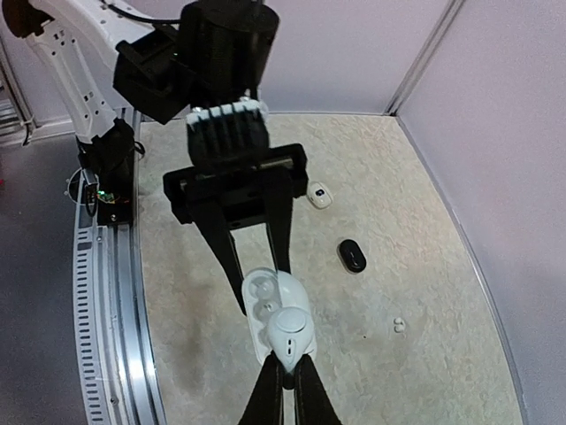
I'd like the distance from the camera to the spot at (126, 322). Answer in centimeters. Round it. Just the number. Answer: 41
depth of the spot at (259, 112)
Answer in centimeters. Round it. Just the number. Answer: 13
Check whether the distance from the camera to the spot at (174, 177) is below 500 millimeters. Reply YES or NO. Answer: YES.
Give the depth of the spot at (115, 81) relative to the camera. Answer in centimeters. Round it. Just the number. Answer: 24
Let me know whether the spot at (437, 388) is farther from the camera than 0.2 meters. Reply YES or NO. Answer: YES.
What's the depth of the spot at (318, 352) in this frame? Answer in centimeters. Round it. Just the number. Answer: 46
